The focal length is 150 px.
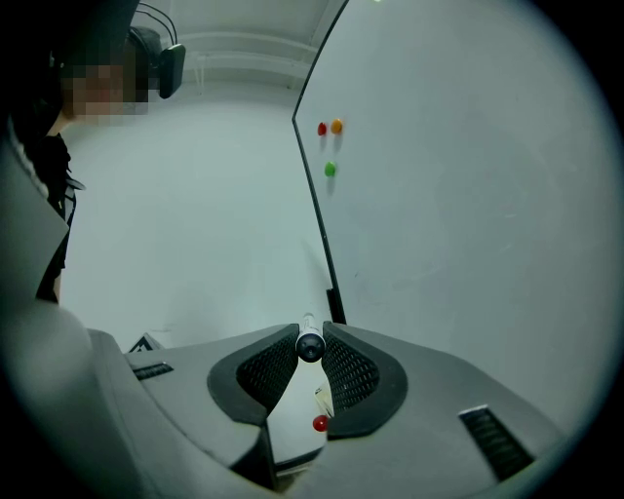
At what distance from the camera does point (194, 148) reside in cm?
68.9

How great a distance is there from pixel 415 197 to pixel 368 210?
0.074 m

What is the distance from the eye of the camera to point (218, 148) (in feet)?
2.472

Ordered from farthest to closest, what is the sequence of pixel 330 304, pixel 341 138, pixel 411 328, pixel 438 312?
pixel 330 304, pixel 341 138, pixel 411 328, pixel 438 312

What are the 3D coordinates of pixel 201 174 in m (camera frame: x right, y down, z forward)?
(-0.634, -0.420, 0.674)

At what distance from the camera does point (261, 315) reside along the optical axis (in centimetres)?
62.8

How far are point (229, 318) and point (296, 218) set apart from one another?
2.012 feet

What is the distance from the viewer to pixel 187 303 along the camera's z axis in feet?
1.686

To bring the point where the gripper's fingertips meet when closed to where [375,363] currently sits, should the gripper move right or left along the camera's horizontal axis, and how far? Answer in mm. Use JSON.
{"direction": "right", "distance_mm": 34}

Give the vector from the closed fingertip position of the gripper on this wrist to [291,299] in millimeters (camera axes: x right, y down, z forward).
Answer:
(-98, 201, 592)

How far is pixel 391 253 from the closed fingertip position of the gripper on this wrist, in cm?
13.2

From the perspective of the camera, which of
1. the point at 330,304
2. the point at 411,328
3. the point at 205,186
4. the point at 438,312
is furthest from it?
the point at 205,186

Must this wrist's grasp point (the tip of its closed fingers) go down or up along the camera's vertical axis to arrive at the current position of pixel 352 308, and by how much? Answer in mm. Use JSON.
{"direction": "down", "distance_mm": 59}

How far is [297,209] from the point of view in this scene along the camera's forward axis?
2.780ft

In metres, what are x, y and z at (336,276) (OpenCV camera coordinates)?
(0.051, 0.059, 0.301)

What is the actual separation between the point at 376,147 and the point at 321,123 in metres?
0.181

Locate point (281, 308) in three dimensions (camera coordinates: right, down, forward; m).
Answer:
(-0.149, 0.290, 0.670)

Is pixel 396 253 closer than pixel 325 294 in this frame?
Yes

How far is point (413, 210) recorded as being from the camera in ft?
0.444

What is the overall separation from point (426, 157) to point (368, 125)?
0.106 metres

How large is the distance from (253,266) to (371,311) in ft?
1.956

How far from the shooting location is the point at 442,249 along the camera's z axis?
0.368 ft

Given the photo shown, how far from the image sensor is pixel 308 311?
715mm

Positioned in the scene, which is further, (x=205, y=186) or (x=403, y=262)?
(x=205, y=186)

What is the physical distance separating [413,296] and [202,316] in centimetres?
75.1

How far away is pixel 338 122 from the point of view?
0.212 meters

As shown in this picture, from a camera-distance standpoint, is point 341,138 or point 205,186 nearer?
point 341,138
